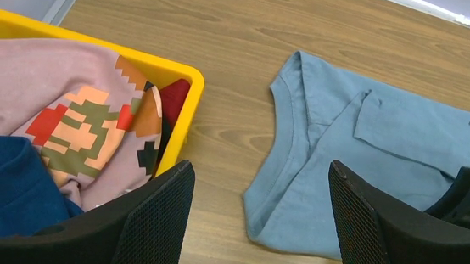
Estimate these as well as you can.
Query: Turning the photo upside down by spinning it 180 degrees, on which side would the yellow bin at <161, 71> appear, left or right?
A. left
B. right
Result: B.
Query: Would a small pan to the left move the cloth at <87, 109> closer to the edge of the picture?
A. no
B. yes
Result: A.
